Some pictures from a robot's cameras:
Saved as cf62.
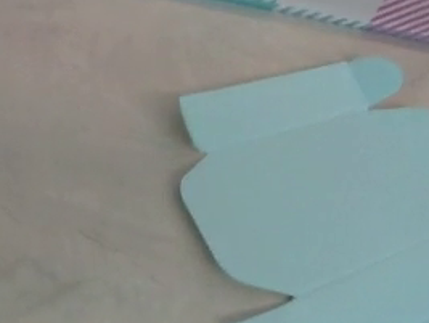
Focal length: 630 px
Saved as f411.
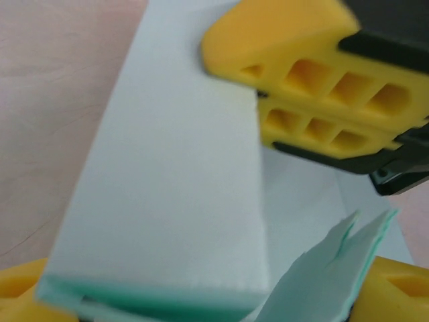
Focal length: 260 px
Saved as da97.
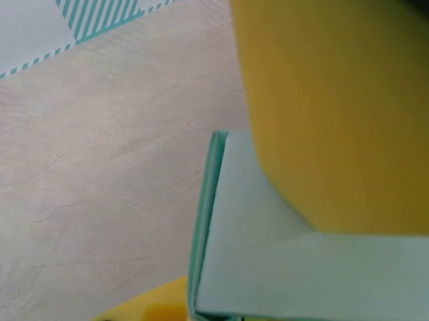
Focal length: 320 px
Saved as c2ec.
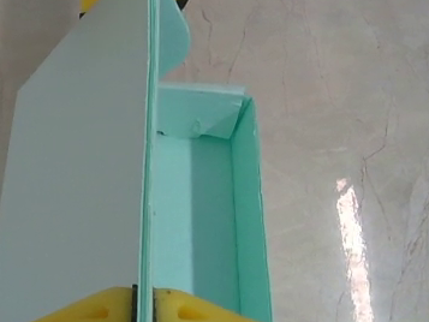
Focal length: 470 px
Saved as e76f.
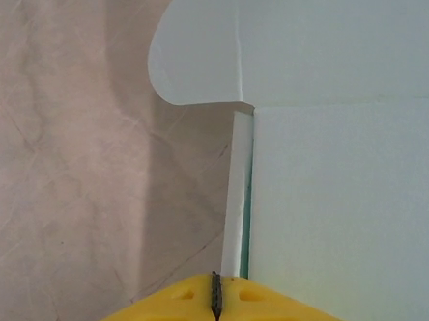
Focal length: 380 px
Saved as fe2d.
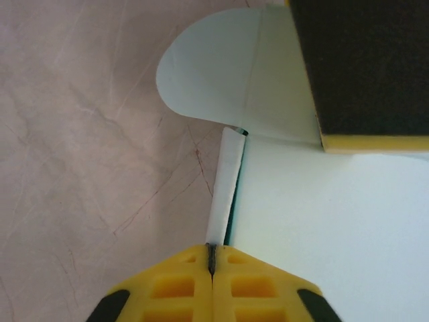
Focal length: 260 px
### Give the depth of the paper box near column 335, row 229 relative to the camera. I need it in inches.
Approx. 4.8 inches.

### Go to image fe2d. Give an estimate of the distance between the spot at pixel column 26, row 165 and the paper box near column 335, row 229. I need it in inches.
Approx. 5.9 inches.

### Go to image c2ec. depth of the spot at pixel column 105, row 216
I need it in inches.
Approx. 4.4 inches.

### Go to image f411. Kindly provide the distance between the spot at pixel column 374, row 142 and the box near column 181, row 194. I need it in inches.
Approx. 2.6 inches.

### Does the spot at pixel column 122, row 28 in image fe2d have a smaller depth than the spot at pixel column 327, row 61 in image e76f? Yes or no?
No.

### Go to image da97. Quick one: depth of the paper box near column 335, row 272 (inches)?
Approx. 1.7 inches.

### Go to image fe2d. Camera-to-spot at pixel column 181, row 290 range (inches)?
Approx. 2.8 inches.

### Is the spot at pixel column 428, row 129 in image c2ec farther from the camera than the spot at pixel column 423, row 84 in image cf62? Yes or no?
No.

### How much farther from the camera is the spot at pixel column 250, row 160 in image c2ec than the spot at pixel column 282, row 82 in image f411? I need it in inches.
6.2 inches.

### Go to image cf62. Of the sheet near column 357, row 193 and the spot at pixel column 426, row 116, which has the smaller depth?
The sheet near column 357, row 193.

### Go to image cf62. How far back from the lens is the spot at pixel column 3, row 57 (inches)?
Approx. 15.5 inches.

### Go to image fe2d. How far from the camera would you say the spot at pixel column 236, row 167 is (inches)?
Approx. 4.9 inches.

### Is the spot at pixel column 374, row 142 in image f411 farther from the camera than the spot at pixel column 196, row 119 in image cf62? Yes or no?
No.

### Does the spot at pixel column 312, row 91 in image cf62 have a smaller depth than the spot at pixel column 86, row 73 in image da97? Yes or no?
No.

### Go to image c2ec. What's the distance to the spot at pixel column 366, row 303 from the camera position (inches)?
Approx. 9.2 inches.

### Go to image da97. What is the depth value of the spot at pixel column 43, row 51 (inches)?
Approx. 14.0 inches.

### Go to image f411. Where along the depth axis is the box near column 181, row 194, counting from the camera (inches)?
Approx. 2.1 inches.

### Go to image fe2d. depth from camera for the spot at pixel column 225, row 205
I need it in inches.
Approx. 4.9 inches.

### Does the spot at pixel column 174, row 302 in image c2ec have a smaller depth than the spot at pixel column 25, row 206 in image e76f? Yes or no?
Yes.

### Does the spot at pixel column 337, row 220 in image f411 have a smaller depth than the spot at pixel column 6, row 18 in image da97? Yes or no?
Yes.

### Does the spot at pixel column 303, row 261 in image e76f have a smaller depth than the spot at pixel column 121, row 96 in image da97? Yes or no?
Yes.

